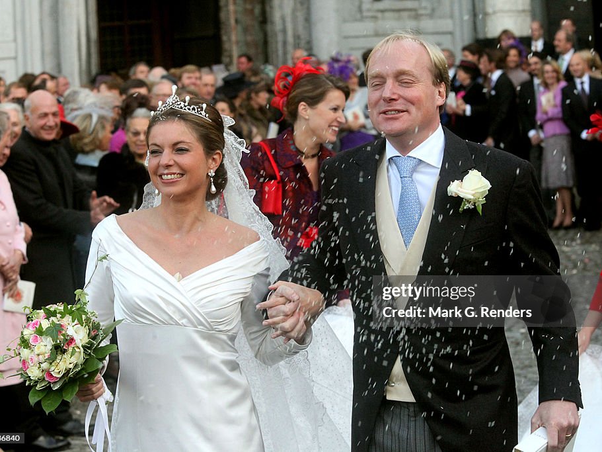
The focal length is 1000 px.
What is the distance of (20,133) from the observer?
797cm

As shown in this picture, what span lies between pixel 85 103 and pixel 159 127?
18.5 feet

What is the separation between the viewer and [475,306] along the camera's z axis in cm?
356

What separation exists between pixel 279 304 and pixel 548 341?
1.00m

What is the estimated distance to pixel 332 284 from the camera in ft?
13.2

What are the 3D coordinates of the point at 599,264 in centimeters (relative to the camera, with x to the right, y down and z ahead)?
(342, 44, 1143)

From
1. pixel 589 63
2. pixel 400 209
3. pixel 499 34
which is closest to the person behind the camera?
pixel 400 209

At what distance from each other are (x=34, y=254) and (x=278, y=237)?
251 cm

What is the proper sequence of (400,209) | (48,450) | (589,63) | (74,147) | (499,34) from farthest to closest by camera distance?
(499,34) > (589,63) > (74,147) > (48,450) > (400,209)

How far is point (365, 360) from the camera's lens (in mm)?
3696

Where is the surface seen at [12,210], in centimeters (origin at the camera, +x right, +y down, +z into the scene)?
(-205, -11, 711)

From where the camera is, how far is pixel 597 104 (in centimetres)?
1279

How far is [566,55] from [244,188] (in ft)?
33.4

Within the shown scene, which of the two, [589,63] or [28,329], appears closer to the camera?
[28,329]

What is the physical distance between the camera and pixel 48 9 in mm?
18135

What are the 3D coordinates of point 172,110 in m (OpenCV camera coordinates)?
(-0.56, -0.51, 4.40)

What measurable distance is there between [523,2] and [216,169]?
47.4 ft

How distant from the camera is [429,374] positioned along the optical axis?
3556mm

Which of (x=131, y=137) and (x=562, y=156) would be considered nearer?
(x=131, y=137)

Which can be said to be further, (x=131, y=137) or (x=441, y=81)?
(x=131, y=137)

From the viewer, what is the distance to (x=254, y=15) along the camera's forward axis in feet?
70.2

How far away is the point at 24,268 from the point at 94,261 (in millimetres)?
3480

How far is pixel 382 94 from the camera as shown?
12.0 ft
